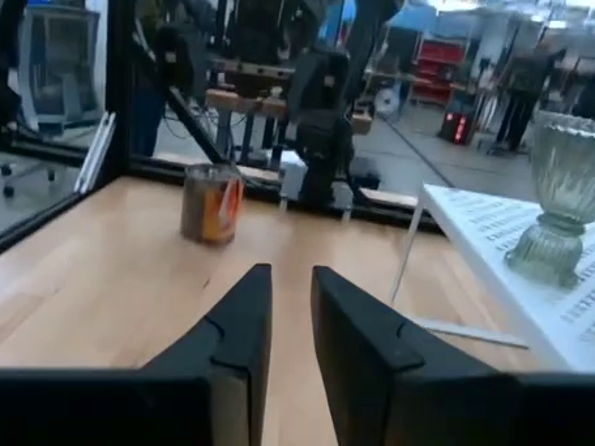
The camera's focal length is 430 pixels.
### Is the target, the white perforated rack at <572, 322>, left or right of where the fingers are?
right

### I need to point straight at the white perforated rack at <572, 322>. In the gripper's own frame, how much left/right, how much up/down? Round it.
right by 0.14 metres, then down by 0.07 metres

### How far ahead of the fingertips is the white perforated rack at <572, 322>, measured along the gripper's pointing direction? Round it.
0.08 metres

